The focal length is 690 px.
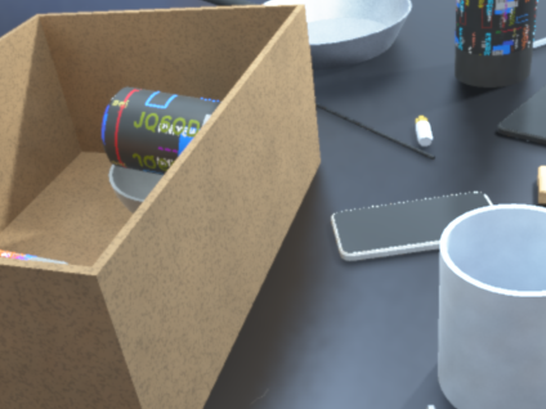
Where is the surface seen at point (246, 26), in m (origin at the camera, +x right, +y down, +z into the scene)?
(-0.026, -0.172, 0.674)

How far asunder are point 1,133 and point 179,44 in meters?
0.202

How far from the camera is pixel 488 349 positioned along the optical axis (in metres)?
0.407

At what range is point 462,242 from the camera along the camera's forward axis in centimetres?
45.1

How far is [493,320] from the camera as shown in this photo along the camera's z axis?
1.291 feet

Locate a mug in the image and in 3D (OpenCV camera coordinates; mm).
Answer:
[522,335], at (138, 73, 392)

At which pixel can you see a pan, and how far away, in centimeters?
(334, 19), 109.4 centimeters

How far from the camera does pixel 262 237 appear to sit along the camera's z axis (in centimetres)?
57.6

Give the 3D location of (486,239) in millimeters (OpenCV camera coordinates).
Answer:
(138, 23, 459)

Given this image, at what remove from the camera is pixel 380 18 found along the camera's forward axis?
105.6 cm

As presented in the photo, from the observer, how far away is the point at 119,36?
0.722 metres

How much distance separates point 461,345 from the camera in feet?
1.384

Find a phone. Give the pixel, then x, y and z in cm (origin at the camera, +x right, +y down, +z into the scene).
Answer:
[401, 225], at (11.2, 1.9, 61.6)

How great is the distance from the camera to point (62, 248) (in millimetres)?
659
